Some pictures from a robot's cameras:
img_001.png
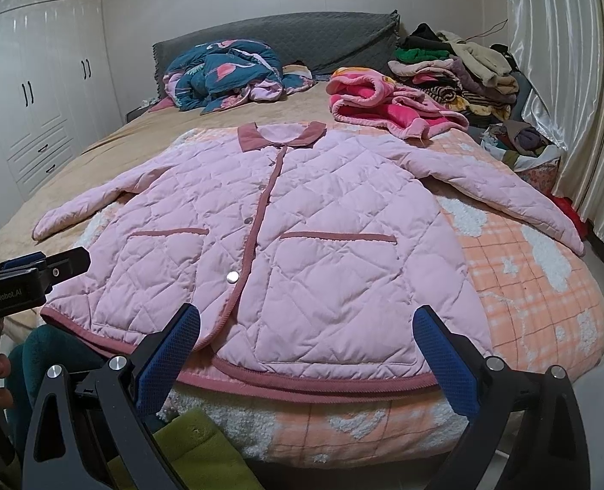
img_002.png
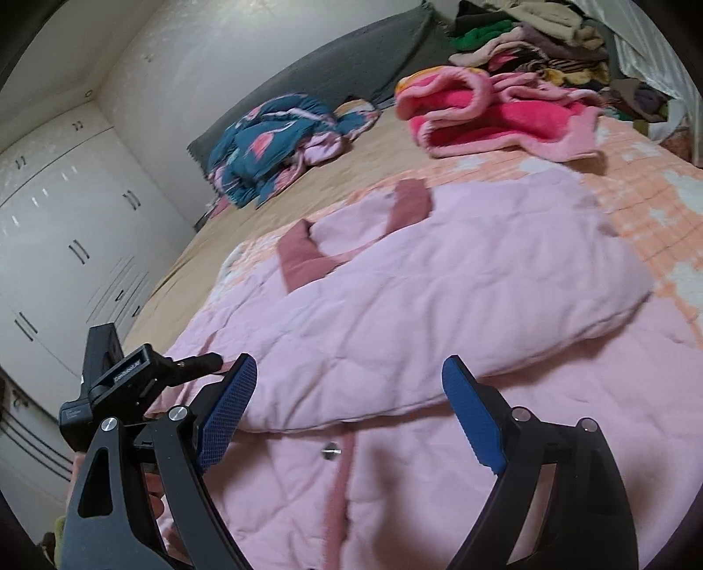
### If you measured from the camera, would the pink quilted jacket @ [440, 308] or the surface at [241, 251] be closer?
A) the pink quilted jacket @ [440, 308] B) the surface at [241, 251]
A

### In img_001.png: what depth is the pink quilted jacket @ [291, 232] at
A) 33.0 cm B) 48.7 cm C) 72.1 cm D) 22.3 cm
A

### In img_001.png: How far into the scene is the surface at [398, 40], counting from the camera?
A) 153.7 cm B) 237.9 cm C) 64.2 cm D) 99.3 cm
A

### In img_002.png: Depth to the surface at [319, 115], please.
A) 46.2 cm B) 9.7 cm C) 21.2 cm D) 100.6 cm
D

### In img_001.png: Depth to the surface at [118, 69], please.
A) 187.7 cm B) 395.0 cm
A

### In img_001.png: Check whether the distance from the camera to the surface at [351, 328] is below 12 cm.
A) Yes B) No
B

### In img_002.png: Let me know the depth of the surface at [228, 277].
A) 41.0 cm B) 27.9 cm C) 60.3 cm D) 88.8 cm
C

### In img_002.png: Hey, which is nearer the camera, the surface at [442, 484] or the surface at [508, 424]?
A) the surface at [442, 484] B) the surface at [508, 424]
B

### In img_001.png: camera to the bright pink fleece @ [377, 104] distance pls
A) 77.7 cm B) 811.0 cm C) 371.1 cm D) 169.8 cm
A

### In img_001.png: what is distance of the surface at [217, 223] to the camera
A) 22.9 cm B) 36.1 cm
B

